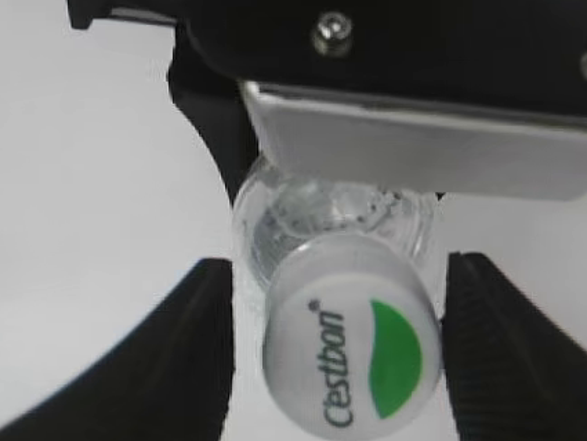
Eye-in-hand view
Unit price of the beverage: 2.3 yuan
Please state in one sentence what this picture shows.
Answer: The picture shows a clear bottle with a white and green cap, seen from above between the dark fingers of a gripper.
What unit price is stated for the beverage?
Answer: 2.3 yuan
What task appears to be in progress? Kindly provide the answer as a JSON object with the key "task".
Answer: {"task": "grasping or positioning a gripper around a capped bottle"}
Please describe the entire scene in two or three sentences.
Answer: A transparent bottle is viewed from above against a plain, pale background, with its white cap bearing green lettering and a green shape. Two dark, blurred gripper fingers extend from the lower part of the view on either side of the cap. A black and silver mechanical part with a visible screw covers much of the upper part of the image.
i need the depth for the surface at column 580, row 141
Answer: Approximately 10.7 centimetres
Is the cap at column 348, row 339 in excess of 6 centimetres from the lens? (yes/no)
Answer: Yes
